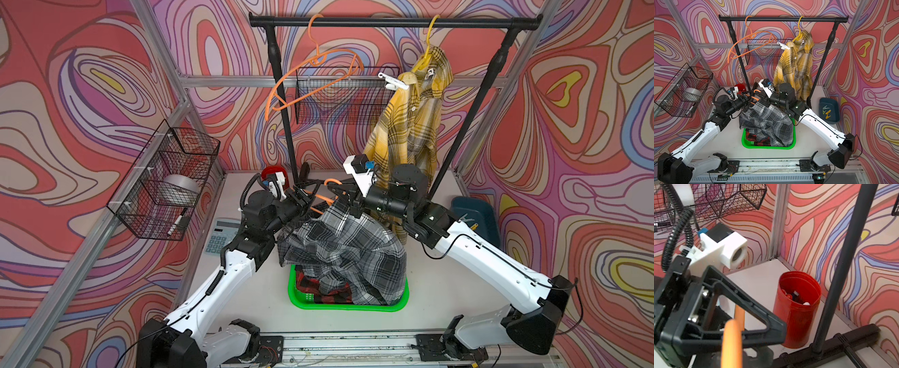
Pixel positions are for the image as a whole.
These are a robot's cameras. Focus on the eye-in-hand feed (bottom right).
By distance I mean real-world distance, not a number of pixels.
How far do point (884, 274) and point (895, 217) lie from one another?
0.14 metres

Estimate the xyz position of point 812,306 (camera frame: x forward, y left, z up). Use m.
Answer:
(0.525, -0.075, -0.061)

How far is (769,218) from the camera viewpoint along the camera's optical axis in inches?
32.21

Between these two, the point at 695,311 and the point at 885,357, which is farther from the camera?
the point at 885,357

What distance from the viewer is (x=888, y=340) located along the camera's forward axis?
0.66 m

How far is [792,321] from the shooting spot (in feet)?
1.79

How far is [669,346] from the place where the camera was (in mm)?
155

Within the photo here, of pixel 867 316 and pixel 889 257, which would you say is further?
pixel 867 316

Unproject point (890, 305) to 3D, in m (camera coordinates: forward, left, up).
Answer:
(0.624, -0.277, -0.063)

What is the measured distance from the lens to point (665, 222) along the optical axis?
470mm

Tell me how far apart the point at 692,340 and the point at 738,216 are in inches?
24.45

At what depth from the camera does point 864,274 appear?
25.81 inches

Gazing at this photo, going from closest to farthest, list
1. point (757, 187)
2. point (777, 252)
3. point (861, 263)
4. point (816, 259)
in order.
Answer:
point (861, 263)
point (757, 187)
point (816, 259)
point (777, 252)

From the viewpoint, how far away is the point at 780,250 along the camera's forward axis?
91.5cm

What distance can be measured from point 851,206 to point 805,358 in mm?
393

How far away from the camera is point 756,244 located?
0.85m

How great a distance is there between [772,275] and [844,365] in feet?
1.12

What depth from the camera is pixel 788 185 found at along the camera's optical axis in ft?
2.48

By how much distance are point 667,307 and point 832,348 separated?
0.49 meters

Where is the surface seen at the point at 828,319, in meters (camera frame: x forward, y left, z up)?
(0.493, -0.101, -0.080)

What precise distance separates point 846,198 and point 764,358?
53.5 cm

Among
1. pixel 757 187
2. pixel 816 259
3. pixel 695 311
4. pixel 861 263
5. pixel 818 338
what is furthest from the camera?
pixel 816 259

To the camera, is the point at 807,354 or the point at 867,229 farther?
the point at 867,229
